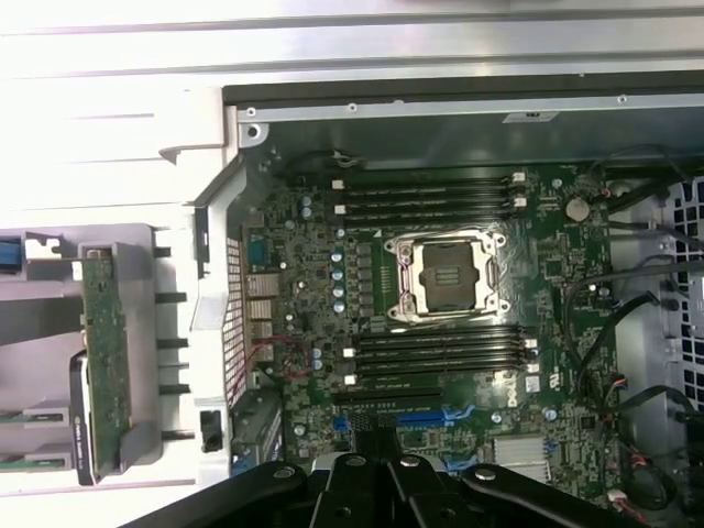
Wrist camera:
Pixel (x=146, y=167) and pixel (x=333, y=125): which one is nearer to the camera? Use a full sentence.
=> The nearer to the camera, of pixel (x=146, y=167) and pixel (x=333, y=125), is pixel (x=333, y=125).
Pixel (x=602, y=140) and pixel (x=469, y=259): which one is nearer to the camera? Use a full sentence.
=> The nearer to the camera, of pixel (x=602, y=140) and pixel (x=469, y=259), is pixel (x=602, y=140).
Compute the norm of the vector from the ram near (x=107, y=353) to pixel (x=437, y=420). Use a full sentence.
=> Measured point to point, the ram near (x=107, y=353) and pixel (x=437, y=420) are 10.2 inches apart.
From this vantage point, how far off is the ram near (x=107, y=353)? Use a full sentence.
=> As far as I can tell, the ram near (x=107, y=353) is 12.4 inches from the camera.
